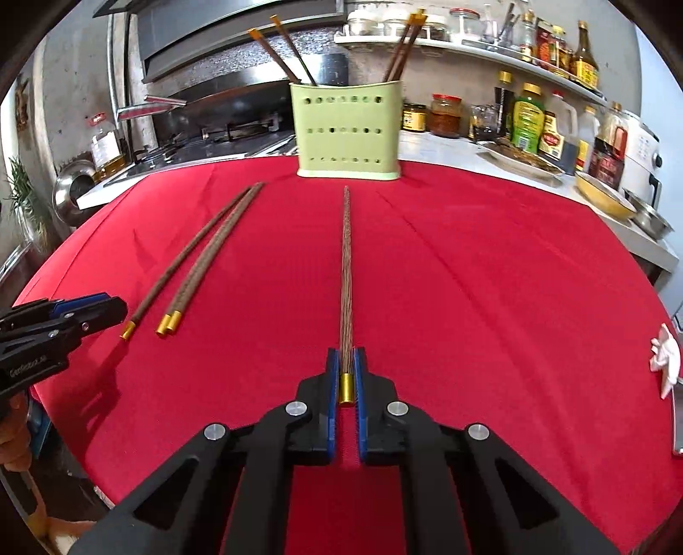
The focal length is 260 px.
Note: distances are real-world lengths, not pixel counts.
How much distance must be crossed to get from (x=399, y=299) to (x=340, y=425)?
88 mm

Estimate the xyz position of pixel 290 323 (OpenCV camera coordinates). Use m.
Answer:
(-0.032, 0.019, 0.154)

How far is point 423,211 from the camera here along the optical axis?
0.833ft

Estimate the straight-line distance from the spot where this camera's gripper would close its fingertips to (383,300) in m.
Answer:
0.05

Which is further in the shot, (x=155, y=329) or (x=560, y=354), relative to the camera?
(x=155, y=329)

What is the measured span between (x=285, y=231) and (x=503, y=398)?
21.2 cm

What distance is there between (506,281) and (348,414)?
0.498 ft

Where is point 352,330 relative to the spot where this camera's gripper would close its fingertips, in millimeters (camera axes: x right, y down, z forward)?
(4, -14, 21)

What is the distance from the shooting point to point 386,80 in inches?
8.99

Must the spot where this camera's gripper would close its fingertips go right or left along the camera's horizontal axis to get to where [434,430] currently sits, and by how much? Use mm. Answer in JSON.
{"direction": "right", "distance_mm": 25}

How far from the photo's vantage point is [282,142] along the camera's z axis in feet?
1.77

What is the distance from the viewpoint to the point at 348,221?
0.23 meters

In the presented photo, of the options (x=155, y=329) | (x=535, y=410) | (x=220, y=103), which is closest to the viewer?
(x=535, y=410)

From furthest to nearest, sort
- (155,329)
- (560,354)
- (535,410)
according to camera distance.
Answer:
(155,329)
(560,354)
(535,410)

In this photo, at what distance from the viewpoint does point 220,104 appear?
44.5 centimetres

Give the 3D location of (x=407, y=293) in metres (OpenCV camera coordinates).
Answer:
(0.041, 0.001, 0.170)

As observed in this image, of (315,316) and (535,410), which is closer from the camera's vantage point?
(535,410)

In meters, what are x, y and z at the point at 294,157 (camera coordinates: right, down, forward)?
(-0.087, -0.236, 0.413)

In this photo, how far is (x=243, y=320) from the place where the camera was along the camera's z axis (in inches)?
6.16

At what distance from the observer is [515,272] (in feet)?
0.60

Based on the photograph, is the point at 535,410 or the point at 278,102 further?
the point at 278,102

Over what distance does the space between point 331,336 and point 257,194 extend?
0.23m

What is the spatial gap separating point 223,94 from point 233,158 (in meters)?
0.18

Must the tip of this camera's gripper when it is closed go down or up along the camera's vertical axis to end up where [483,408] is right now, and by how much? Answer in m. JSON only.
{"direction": "down", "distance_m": 0.022}

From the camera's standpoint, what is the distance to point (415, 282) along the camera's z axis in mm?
177

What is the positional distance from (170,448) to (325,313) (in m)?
0.12

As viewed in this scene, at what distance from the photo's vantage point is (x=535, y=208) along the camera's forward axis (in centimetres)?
27.5
